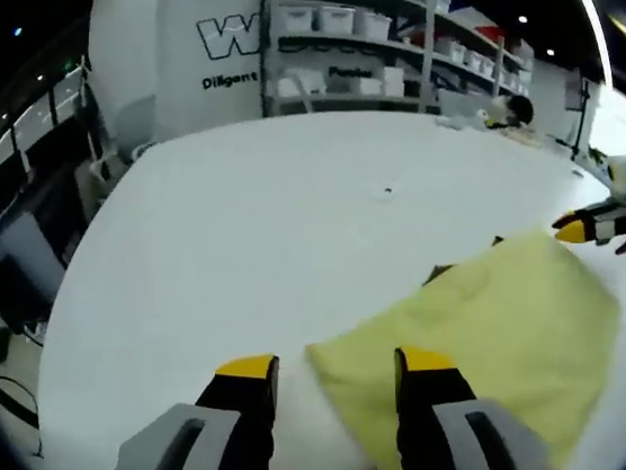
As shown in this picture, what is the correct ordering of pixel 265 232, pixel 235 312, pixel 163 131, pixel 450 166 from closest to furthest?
pixel 235 312 < pixel 265 232 < pixel 450 166 < pixel 163 131

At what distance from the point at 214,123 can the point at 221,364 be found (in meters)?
2.384

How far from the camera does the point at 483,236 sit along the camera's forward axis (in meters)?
0.234

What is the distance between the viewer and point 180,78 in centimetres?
161.3

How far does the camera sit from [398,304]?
0.168 m

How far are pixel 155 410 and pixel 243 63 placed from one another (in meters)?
2.480

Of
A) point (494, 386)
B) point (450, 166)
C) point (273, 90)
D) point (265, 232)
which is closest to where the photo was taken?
point (494, 386)

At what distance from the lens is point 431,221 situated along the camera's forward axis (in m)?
0.258

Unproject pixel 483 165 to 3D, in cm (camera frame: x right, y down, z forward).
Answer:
(38.9, -16.6, 43.2)

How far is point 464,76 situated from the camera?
2483mm

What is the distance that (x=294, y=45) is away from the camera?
5.959 feet

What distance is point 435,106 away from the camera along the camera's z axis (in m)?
2.248

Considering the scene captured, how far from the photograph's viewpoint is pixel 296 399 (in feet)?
0.398

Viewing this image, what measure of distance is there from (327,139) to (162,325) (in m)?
0.477

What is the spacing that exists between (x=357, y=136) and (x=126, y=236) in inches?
19.80

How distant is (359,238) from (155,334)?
210 mm

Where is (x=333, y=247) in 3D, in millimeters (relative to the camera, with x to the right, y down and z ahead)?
(20, 12, 228)

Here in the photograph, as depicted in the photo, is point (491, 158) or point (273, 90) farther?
point (273, 90)

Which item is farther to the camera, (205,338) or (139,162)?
(139,162)

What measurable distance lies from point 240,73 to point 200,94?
41.6 centimetres

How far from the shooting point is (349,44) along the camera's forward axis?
1.888 m

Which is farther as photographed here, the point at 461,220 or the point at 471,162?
the point at 471,162

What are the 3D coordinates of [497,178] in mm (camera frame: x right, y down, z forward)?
(376, -121, 376)
